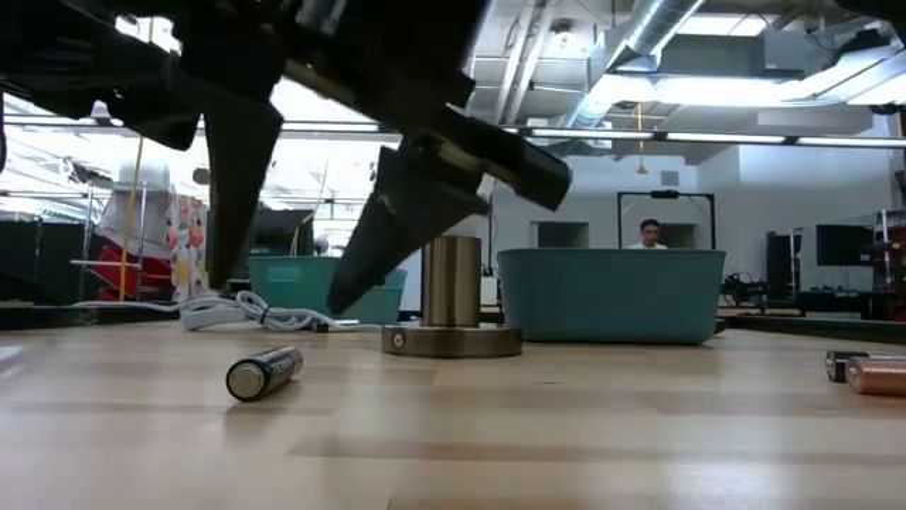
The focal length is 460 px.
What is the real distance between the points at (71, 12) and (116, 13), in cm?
8.2
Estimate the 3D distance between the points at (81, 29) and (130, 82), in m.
0.065
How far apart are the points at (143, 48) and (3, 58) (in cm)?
6.2
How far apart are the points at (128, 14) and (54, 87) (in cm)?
10.4
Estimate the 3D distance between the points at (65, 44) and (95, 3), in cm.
7.5
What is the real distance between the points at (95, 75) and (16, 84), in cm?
6.4
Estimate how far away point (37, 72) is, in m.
0.232
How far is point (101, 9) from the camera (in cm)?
29.6
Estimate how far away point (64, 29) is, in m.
0.241
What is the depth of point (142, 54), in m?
0.238
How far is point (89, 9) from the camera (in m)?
0.290
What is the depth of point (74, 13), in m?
0.235
